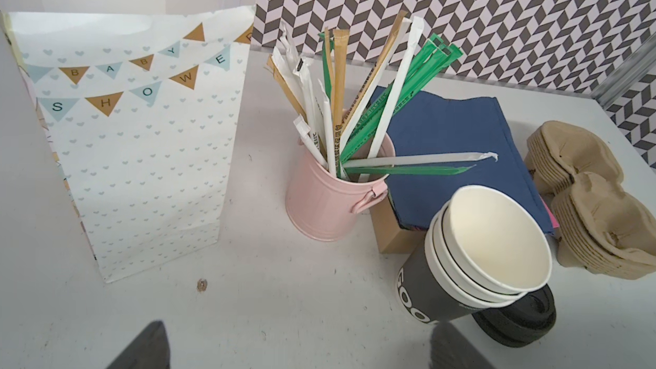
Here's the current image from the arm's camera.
the cup at (325, 202) lateral side relative to the gripper	Right
forward gap from fingertips along the approach axis to the cup at (325, 202)	22.7 cm
